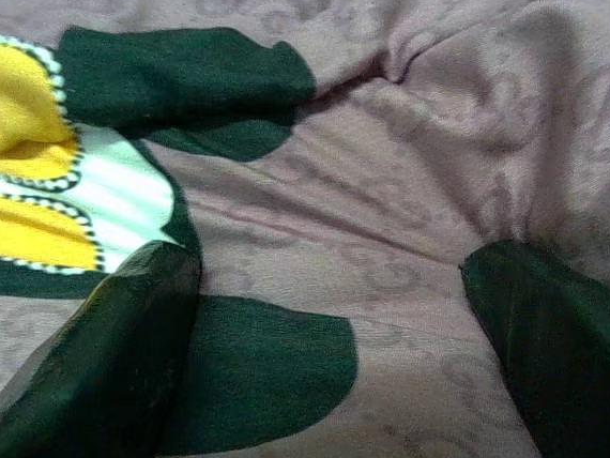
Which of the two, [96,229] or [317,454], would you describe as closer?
[317,454]

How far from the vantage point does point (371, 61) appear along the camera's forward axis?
0.11 m

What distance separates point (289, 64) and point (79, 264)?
0.225ft

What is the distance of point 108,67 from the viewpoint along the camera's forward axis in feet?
0.32

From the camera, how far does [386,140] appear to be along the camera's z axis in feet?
0.36

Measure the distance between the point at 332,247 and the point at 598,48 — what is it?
0.07 metres

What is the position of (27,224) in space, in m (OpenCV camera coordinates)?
(-0.063, -0.001, 0.098)

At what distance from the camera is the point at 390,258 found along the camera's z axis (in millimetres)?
106

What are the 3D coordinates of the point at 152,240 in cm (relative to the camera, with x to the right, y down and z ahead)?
(-3.4, 0.3, 9.7)

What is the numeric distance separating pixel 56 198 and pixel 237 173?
0.04 meters

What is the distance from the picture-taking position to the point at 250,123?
109 mm

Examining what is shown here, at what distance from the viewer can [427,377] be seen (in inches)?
3.34

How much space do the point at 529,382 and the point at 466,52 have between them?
7.2 cm

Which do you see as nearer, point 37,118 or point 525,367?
point 525,367

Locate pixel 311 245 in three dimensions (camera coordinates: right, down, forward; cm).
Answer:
(0.2, 0.4, 10.1)

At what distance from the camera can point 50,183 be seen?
0.10 meters

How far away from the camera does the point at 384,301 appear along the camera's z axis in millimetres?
98

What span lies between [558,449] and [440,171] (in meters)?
0.06

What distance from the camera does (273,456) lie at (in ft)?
0.24

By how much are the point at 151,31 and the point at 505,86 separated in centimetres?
8.6
